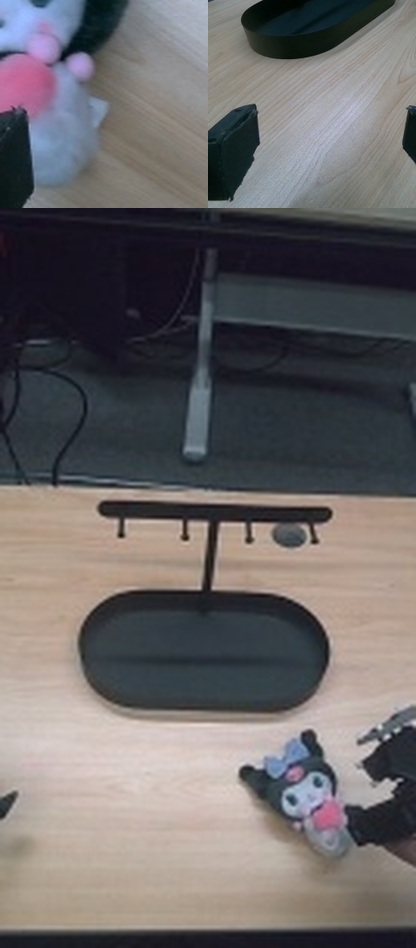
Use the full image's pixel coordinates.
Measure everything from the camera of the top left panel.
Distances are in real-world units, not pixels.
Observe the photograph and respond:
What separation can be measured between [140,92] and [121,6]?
0.151 ft

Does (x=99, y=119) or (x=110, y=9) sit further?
(x=99, y=119)

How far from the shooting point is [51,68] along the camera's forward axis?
0.124m

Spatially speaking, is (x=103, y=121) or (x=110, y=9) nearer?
(x=110, y=9)

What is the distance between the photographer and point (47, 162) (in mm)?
114

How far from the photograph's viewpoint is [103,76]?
0.170 meters

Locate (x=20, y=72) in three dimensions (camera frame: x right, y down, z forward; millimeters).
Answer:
(-24, -9, 118)

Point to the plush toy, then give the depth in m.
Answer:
(18, 18), 0.123 m

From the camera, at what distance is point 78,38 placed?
0.424ft

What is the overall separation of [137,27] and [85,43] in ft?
0.151

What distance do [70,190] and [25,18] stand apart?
0.078 metres

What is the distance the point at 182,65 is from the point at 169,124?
1.05 inches

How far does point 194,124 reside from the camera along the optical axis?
0.170m

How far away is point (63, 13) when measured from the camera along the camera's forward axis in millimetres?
123

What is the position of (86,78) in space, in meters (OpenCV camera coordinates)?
(-0.005, -0.009, 0.135)

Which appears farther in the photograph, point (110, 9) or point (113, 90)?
point (113, 90)

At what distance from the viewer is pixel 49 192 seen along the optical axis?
167 mm

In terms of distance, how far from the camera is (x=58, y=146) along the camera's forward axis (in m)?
0.115
